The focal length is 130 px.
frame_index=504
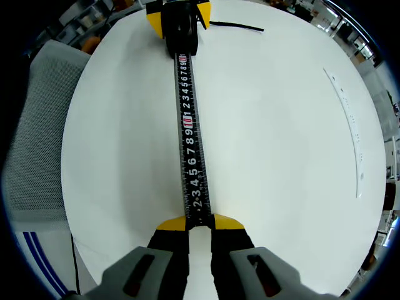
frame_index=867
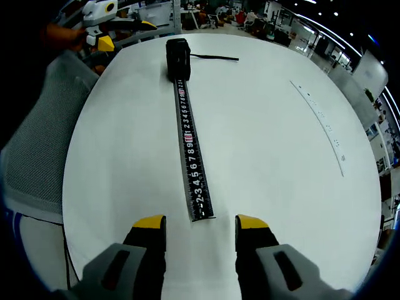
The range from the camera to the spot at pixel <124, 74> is 27 centimetres.
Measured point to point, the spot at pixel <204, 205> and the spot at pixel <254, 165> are 9 centimetres apart.
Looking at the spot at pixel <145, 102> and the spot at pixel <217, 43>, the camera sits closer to the spot at pixel <145, 102>.
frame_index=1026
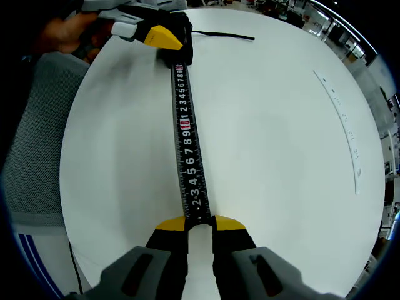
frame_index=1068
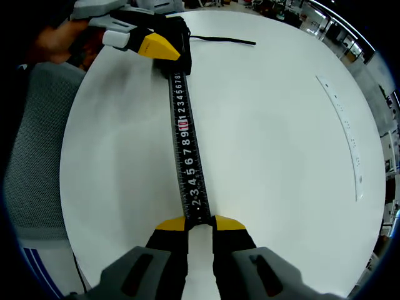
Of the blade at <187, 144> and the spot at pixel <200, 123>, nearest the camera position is the blade at <187, 144>.
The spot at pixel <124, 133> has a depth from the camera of 15 centimetres.
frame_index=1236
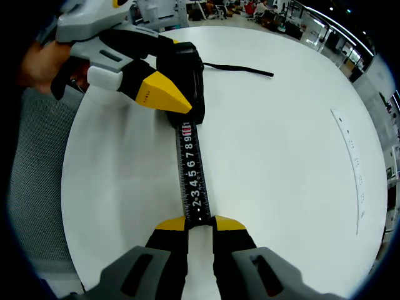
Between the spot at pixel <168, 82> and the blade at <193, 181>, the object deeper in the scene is the blade at <193, 181>.
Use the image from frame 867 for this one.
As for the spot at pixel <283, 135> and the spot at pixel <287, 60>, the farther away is the spot at pixel <287, 60>.
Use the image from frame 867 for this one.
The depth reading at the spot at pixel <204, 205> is 14 centimetres.
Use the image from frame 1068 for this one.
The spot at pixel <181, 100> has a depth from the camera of 14 centimetres.
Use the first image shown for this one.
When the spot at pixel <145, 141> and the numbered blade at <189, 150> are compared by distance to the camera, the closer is the numbered blade at <189, 150>.
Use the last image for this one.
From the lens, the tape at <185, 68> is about 10 centimetres away.
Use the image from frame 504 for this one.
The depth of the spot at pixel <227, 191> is 13 centimetres.
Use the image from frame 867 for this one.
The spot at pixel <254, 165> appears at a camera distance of 17 centimetres.
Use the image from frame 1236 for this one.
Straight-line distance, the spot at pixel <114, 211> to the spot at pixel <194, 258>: 11 centimetres.
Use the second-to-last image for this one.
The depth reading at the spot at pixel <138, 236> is 12 centimetres.
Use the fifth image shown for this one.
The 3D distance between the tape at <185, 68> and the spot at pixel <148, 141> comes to 10 centimetres.
